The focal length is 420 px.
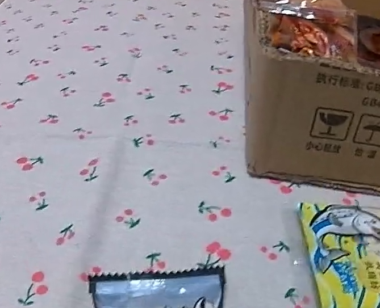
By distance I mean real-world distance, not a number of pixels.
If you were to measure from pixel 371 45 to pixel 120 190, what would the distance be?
0.556 feet

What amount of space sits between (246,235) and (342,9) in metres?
0.227

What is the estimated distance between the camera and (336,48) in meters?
0.301

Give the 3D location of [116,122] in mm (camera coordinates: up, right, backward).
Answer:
(22, -47, -275)

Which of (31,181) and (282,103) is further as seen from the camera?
(31,181)

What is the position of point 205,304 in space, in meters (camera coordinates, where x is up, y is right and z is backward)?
(-0.057, 0.006, -0.154)

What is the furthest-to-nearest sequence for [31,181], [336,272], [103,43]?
[103,43] → [31,181] → [336,272]

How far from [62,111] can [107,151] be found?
0.059 metres

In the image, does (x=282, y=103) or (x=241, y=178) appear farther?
(x=241, y=178)

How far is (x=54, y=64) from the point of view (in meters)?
0.340

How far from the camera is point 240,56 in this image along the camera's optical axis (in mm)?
360

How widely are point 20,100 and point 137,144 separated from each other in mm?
106

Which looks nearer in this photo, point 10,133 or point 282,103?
point 282,103

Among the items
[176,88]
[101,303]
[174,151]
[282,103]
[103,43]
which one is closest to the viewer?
[101,303]

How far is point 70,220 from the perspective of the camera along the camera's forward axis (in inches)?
8.26

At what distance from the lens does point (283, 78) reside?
196mm

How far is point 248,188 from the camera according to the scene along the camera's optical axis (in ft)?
0.771

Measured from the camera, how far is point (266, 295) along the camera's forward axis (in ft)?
0.598

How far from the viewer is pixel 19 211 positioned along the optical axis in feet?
0.699

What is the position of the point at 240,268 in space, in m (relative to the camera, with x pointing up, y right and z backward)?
(-0.053, 0.024, -0.193)

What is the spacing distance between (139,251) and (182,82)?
0.519ft

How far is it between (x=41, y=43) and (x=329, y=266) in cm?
31.9

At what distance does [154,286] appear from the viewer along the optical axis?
16.0 centimetres
